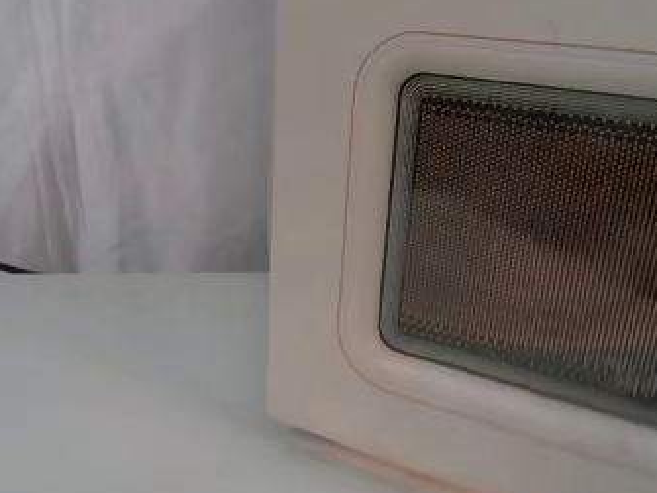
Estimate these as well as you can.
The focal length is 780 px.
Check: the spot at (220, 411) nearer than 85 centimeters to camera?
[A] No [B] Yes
B
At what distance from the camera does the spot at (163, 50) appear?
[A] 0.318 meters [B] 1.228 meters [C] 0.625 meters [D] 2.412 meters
C
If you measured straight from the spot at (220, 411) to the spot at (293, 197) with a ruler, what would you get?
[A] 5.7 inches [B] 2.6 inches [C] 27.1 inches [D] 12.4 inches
A
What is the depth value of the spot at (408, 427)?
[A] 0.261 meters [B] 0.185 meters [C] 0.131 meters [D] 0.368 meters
D
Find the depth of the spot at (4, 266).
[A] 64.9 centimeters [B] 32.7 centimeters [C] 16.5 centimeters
A
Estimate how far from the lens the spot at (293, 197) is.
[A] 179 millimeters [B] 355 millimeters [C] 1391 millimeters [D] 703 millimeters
B
